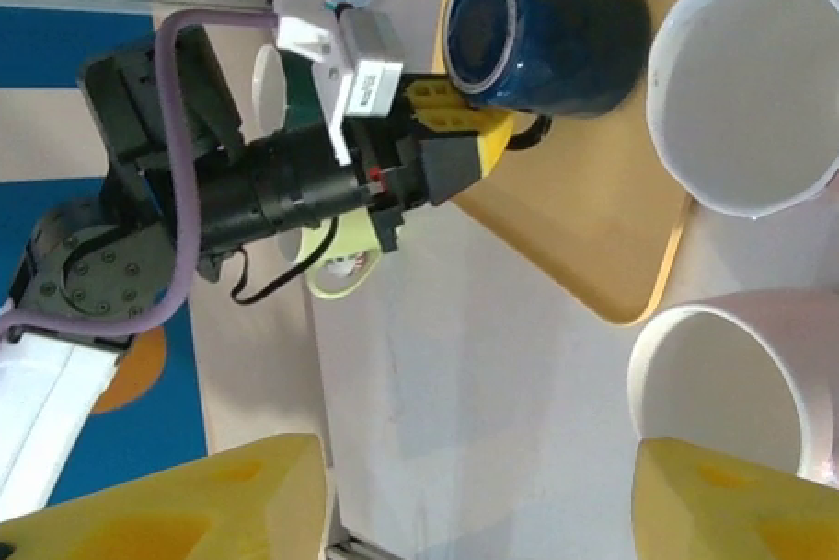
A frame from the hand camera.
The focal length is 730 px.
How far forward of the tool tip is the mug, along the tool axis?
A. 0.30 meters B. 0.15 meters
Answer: A
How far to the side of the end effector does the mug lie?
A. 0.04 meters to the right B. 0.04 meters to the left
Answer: A
